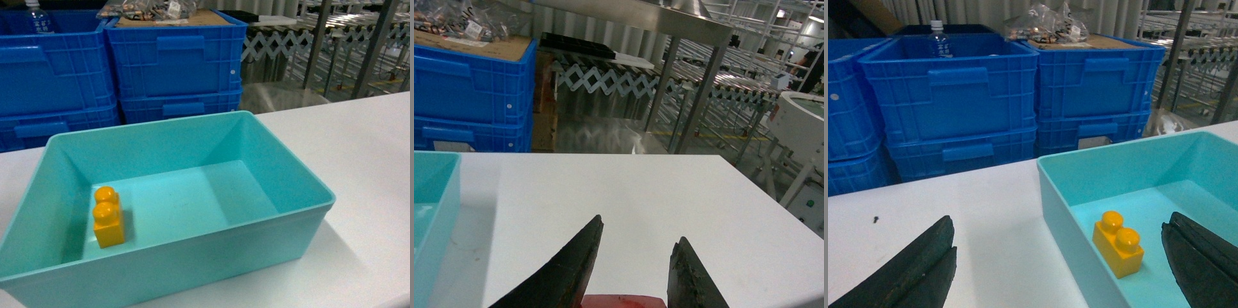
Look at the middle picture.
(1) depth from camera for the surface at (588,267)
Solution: 8.1 cm
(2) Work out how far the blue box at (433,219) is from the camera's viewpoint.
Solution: 29.5 cm
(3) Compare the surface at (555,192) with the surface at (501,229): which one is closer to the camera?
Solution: the surface at (501,229)
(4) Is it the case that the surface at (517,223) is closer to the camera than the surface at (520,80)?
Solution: yes
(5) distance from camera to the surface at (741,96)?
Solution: 211.4 cm
